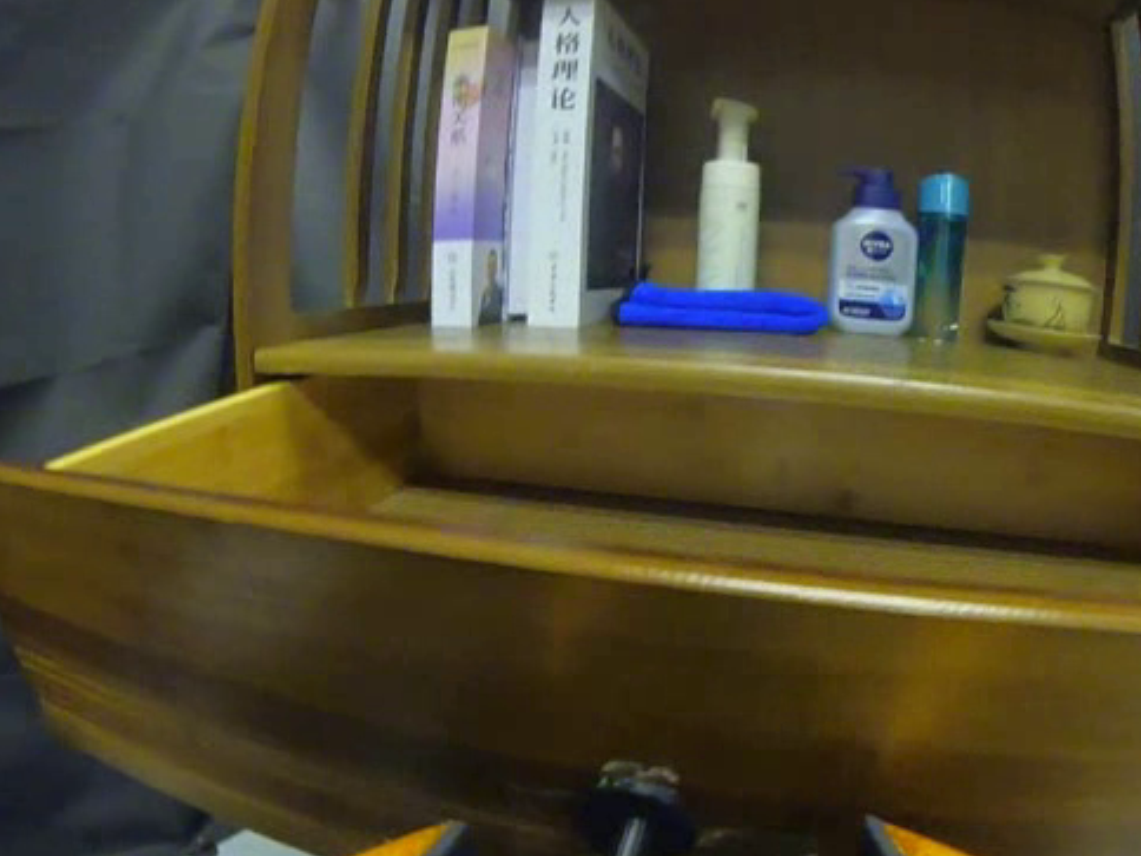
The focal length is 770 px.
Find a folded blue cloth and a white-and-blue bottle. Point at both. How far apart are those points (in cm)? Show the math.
Folded blue cloth: at (717, 307), depth ≈ 48.1 cm
White-and-blue bottle: at (873, 260), depth ≈ 50.0 cm
Gap across the image ≈ 12.3 cm
Depth gap = 50.0 − 48.1 = 1.9 cm
Total distance = √(gap across the image² + depth gap²) = √(12.3² + 1.9²) = 12.4 cm
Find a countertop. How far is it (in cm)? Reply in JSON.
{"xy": [807, 373], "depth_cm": 30.9}
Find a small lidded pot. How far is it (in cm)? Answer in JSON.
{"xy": [1045, 303], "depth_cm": 49.5}
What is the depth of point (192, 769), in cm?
19.4
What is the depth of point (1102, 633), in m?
0.118
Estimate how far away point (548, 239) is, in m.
0.440
